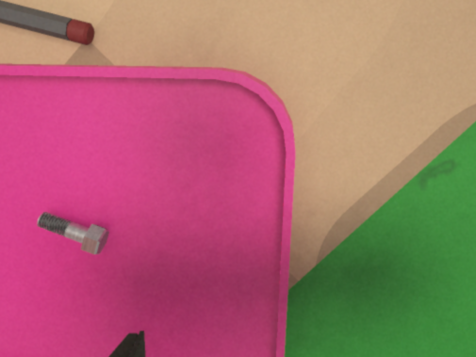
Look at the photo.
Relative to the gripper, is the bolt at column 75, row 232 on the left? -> yes
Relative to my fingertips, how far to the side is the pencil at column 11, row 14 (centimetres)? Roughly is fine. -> That's 11 centimetres left.
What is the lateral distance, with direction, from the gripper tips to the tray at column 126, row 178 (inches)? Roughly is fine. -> 3 inches left.
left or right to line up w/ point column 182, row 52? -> Left, judging by the image.
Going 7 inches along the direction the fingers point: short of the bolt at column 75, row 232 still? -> no
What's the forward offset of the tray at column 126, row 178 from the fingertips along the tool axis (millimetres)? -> Approx. 94 millimetres.
